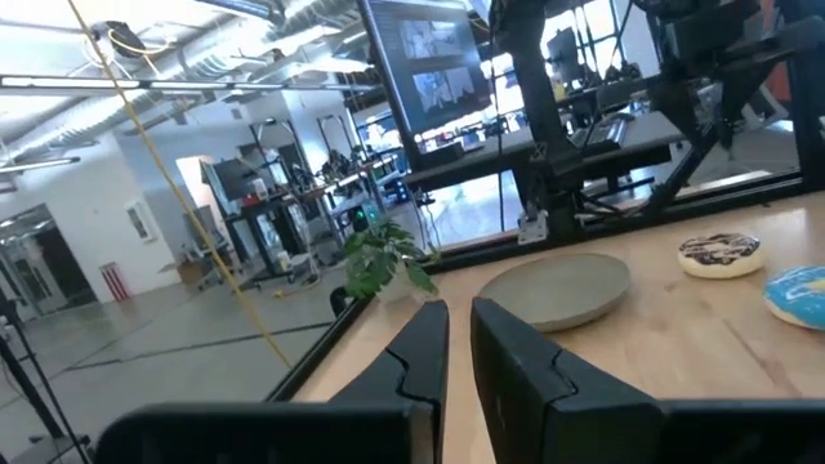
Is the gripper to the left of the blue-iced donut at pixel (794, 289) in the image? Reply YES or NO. YES
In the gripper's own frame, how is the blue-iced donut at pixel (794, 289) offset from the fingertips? 0.327 m to the right; 0.115 m down; 0.235 m forward
